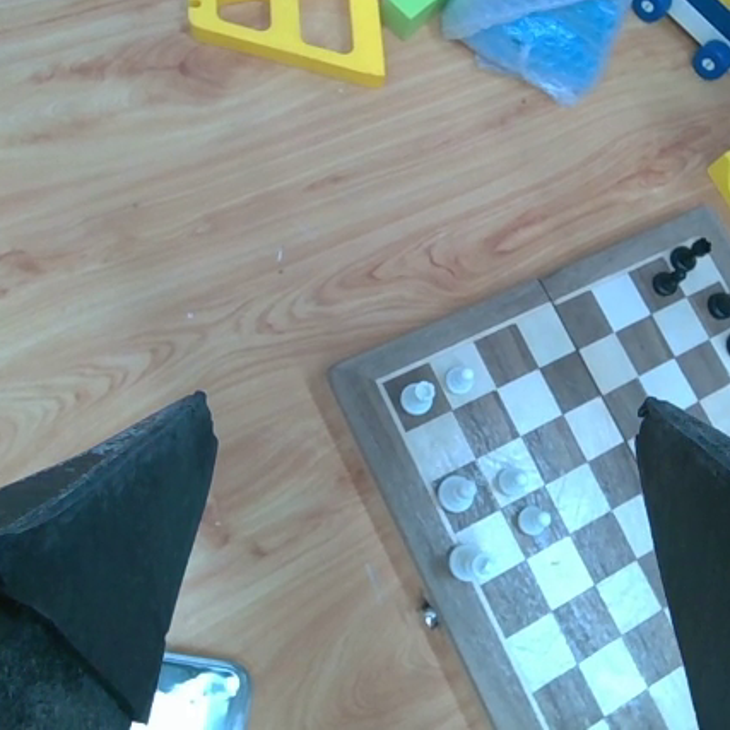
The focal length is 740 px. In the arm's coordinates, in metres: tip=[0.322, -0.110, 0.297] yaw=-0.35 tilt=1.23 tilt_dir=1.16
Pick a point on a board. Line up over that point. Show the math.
Board: pixel (576, 346)
Spot straight below the gripper: (330, 519)
Error right in the picture ≈ 0.142 m
Error up in the picture ≈ 0.105 m
Picture right, in the arm's axes = (cos(yaw), sin(yaw)) = (cos(-0.35), sin(-0.35)) = (0.939, -0.343)
Picture up, in the arm's axes = (-sin(yaw), cos(yaw)) = (0.343, 0.939)
Move = error right × picture right + error up × picture up = 0.142 × (0.939, -0.343) + 0.105 × (0.343, 0.939) = (0.169, 0.050) m
New position = tip + move = (0.322, -0.110) + (0.169, 0.050) = (0.491, -0.060) m
Distance to move = √(0.169² + 0.050²) = 0.176 m
Lined up to begin with (within 0.02 m)? 0.176 ≥ 0.02, so no
